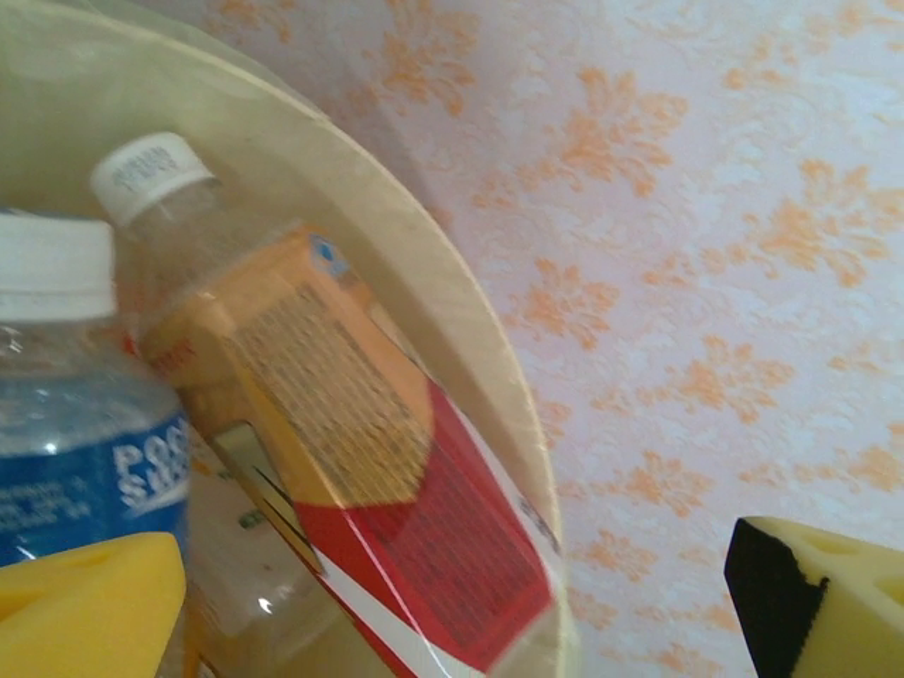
### What's the approach distance from the fingertips to the blue label at (115, 488)?
Options: 164 mm | 85 mm | 23 mm | 44 mm
23 mm

### If the jaws kept going straight ahead, would they pass within 40 mm of the blue-labelled bottle?
Options: Yes | No
No

### How far left or right should I steer the arm to line up with the bin at (99, 74)?
Options: left 91 mm | right 91 mm
left 91 mm

### In this picture, how far from the camera is the blue-labelled bottle?
Options: 43 mm | 70 mm | 181 mm | 112 mm
112 mm

### Where does the blue label at (115, 488) sit laterally compared with the fingertips?
Options: left 73 mm | right 73 mm
left 73 mm

### the depth at the bin at (99, 74)?
Options: 101 mm | 141 mm
141 mm

